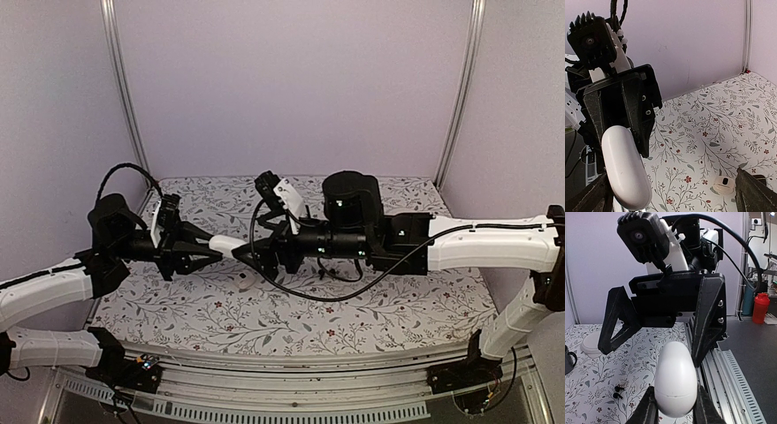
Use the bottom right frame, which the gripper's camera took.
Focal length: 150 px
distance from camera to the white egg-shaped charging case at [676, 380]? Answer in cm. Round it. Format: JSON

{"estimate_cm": 7}

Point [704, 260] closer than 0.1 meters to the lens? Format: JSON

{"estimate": false}

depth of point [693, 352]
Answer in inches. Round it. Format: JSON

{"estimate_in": 4}

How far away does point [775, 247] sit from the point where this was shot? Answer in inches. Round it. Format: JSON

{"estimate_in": 124}

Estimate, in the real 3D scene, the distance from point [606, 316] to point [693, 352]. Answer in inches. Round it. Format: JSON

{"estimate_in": 4}

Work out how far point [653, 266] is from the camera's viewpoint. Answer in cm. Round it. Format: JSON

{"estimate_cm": 17}

